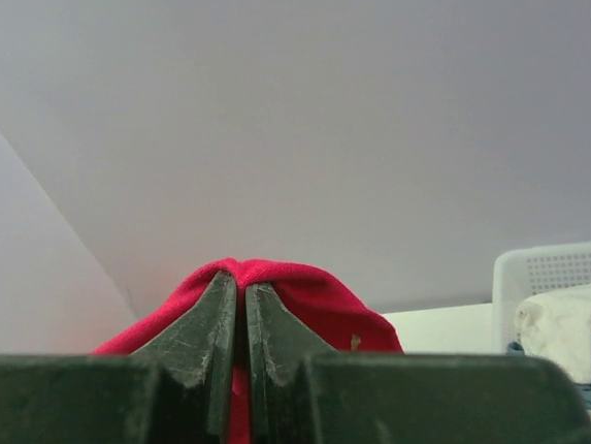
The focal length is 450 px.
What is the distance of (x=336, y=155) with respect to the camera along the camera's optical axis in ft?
2.746

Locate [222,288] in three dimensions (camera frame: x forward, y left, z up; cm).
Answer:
(11.7, 1.9, -1.8)

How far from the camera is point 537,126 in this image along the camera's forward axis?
0.741 metres

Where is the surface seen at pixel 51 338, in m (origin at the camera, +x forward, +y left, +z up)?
(1.008, 0.582, -0.277)

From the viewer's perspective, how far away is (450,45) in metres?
0.692

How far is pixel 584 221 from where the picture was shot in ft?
2.682

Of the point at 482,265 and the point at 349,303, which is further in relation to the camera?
the point at 482,265

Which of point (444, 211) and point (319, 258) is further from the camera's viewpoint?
point (319, 258)

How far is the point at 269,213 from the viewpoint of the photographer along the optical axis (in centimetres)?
95.0

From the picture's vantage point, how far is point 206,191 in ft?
3.116

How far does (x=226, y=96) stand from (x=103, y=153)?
335 millimetres

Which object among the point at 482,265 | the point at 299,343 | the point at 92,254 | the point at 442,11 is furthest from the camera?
the point at 92,254

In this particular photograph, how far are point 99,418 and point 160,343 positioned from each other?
0.177 ft

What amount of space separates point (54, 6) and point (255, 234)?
0.593 meters

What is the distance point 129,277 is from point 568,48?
1.058 meters

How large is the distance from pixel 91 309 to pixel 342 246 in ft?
2.237

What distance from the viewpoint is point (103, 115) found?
2.917 ft

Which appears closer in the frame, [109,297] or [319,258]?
[319,258]

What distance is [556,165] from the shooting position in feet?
2.533

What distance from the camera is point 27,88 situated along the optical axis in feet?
2.923

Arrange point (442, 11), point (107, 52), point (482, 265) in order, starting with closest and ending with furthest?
point (442, 11) < point (107, 52) < point (482, 265)

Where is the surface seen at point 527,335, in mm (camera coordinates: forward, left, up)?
(746, -366, -179)

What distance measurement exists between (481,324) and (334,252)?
0.313 m
